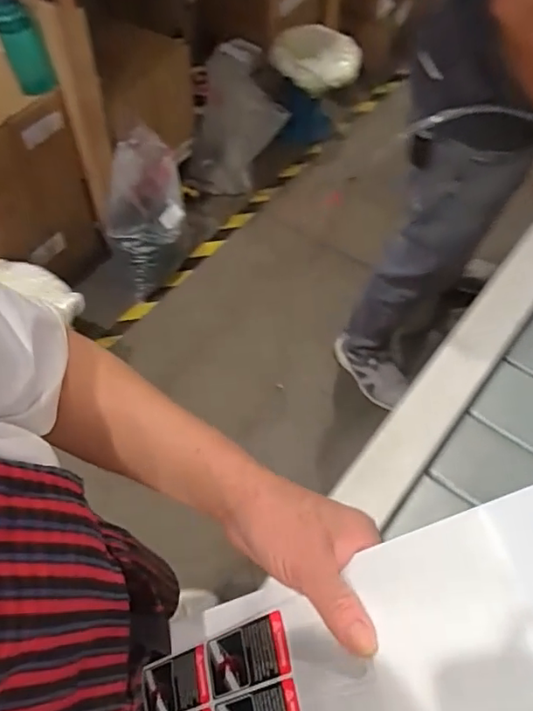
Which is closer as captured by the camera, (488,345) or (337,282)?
(488,345)

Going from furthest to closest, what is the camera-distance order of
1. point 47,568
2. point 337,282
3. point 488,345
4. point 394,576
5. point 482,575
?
point 337,282, point 488,345, point 394,576, point 482,575, point 47,568

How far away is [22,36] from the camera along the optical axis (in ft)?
4.260

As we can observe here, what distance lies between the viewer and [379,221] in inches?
71.15

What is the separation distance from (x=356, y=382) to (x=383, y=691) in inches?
52.04

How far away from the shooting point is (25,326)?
29.1 centimetres

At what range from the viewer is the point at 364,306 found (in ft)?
4.387

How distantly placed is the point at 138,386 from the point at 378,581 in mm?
179

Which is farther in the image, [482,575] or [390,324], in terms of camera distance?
[390,324]

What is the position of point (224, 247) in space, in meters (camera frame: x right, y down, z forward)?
(-0.152, -0.375, 2.013)

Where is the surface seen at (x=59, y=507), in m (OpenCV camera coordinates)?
(-0.095, 0.070, 0.245)

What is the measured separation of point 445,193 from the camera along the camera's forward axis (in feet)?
3.344

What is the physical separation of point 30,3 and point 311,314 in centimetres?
117.0

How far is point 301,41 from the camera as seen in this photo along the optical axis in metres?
2.013

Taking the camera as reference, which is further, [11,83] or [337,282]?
[337,282]

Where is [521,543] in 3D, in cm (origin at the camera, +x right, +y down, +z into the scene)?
(11.1, 8.3, 24.4)

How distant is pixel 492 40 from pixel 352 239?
3.764 ft

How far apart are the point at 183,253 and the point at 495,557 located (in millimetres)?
1655

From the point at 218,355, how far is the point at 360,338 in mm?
632

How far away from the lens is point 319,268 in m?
1.945

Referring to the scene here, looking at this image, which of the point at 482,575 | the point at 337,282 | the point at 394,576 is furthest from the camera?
the point at 337,282

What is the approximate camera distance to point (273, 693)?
29.8 cm

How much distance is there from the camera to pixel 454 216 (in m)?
1.033
